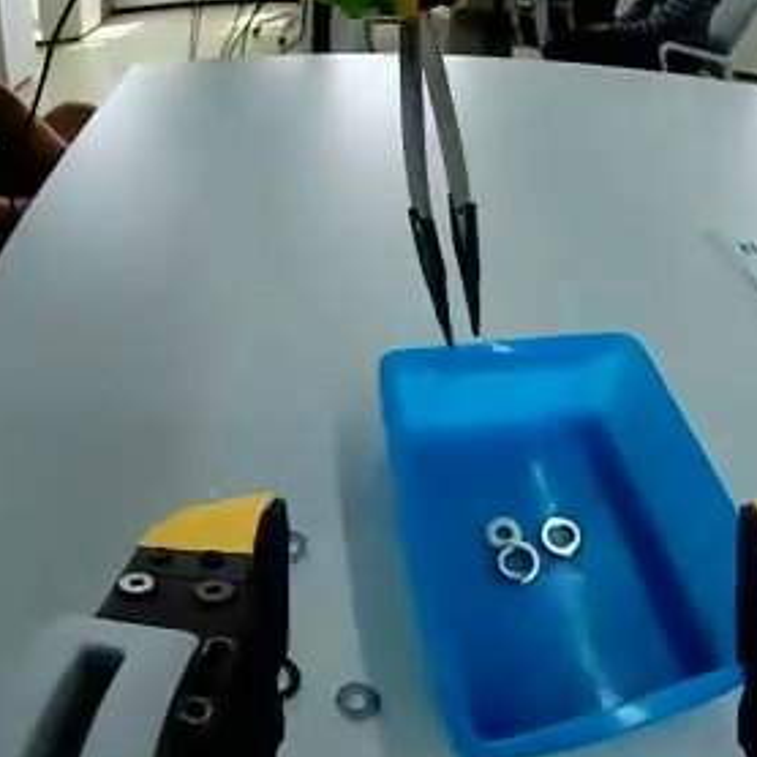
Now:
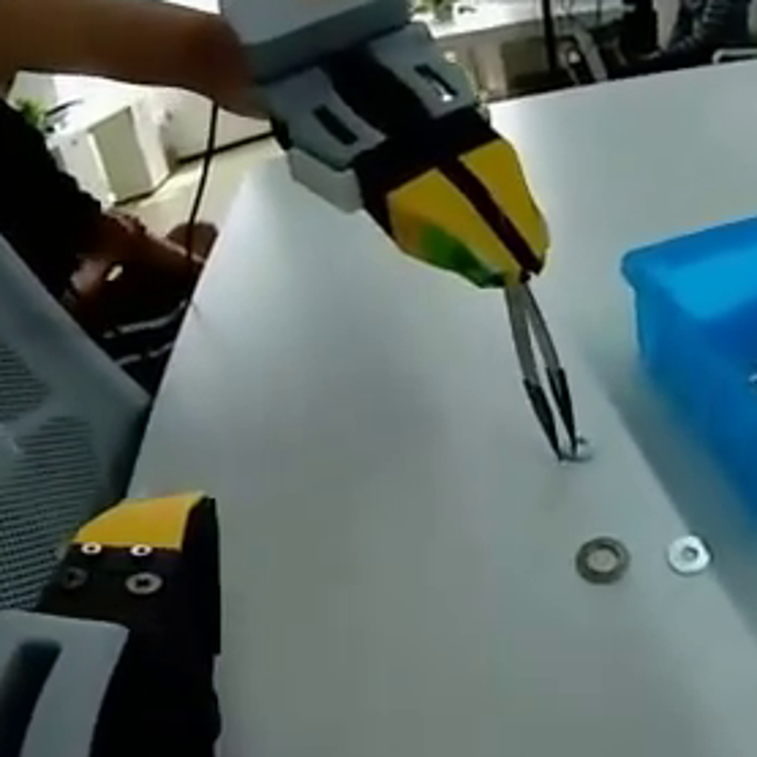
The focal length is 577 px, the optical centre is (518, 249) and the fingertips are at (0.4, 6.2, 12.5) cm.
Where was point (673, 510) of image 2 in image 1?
[358, 643]
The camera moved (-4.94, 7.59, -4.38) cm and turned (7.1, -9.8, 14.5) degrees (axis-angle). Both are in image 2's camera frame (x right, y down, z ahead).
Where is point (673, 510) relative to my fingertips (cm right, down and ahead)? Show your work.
In image 1: (358, 643)
Lens distortion: too large to triangulate
Depth ≈ 19.8 cm
Right of the camera ≈ 5.9 cm
Down from the camera ≈ 9.9 cm
Offset = (right, down, depth) − fingertips = (5.9, 9.9, 19.8) − (0.4, 6.2, 12.5) = (5.5, 3.7, 7.3) cm
Between the fingers? no
